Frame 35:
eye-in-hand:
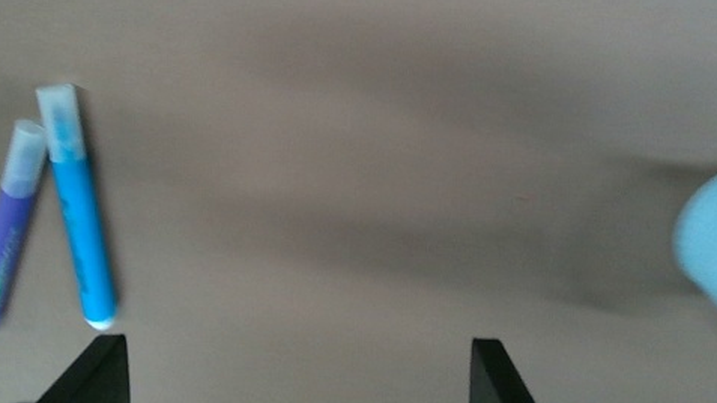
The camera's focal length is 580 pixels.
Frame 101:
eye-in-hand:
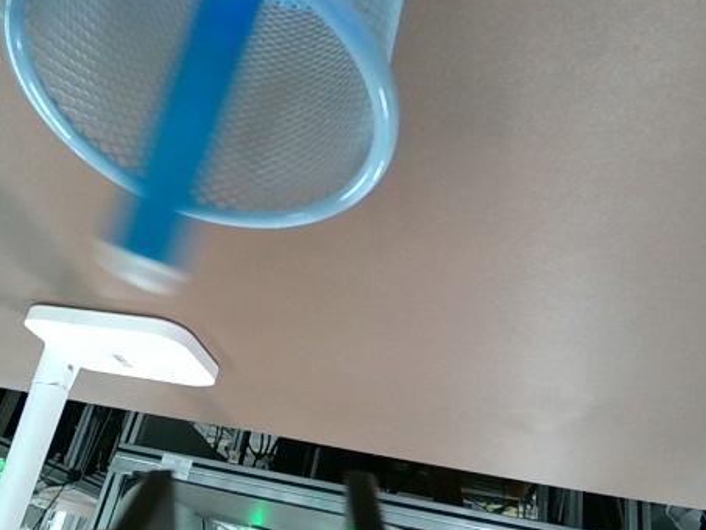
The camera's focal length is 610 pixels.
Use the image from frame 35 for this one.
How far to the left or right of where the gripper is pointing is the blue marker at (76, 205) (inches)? Left by 4.6 in
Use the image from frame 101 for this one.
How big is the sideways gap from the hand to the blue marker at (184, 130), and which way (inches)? Left by 0.6 in
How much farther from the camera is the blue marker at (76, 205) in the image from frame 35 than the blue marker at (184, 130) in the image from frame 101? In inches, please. 5.8 in
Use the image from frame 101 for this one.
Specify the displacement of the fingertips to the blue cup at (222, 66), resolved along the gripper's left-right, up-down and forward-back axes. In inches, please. Left by 0.3 in, up by 4.4 in, back by 0.8 in
